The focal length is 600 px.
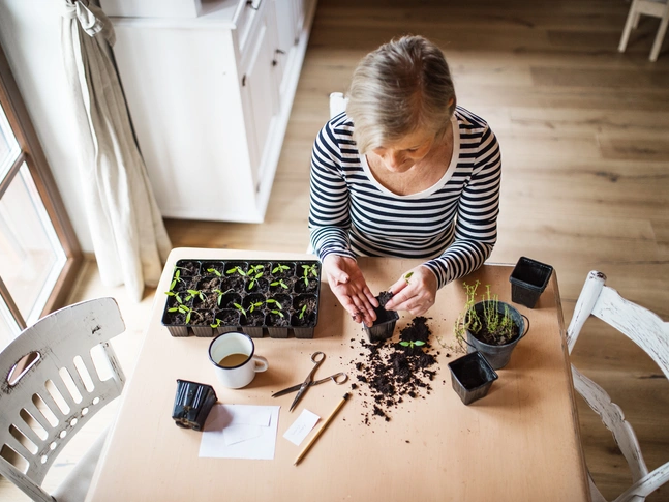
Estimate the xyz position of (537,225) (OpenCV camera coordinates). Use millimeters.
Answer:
(943, -120, 2815)

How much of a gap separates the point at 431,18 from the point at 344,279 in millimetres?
3254

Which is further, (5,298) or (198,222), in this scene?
(198,222)

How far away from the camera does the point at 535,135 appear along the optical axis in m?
3.27

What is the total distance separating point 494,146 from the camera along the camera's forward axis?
4.88 feet

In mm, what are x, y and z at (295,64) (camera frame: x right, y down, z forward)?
(-232, -1097, 3546)

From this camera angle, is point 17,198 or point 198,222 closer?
point 17,198

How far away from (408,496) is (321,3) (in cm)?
384

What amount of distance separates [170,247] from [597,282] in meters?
1.76

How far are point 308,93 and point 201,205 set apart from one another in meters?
1.15

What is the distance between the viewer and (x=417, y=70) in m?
1.21

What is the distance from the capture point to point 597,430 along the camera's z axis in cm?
208

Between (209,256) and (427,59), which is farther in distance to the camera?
(209,256)

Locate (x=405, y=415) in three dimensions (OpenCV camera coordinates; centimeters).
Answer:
(15, 35, 129)

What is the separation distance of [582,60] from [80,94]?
3058 millimetres

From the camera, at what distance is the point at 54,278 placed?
2.50 m

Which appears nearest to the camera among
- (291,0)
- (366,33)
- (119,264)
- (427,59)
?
(427,59)

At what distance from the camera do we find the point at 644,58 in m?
3.77

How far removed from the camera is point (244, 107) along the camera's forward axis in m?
2.39

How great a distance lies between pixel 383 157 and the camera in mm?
1343

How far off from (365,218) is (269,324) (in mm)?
415

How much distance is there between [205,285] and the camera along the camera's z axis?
59.2 inches

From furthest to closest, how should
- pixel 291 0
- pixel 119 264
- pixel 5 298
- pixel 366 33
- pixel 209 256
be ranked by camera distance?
pixel 366 33, pixel 291 0, pixel 119 264, pixel 5 298, pixel 209 256
